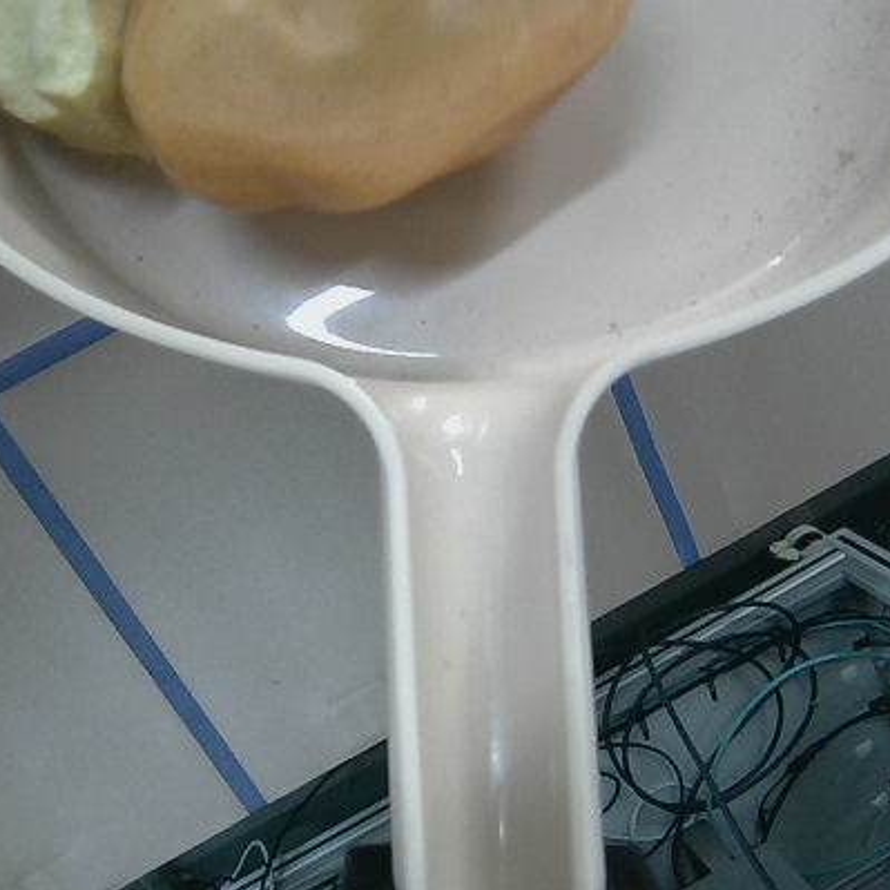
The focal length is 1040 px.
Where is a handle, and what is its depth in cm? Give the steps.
Position in the image: (496, 846)
Endpoints: (391, 729), (592, 722)
Apparent span = sqrt((592 - 391)^2 + (729 - 722)^2) = 201 px
True span ≈ 2.8 cm
Distance = focal length * true span / apparent span = 1040 * 2.8 / 201 = 14.5 cm
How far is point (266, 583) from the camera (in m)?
0.48
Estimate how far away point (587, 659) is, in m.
0.14
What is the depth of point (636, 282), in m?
0.20
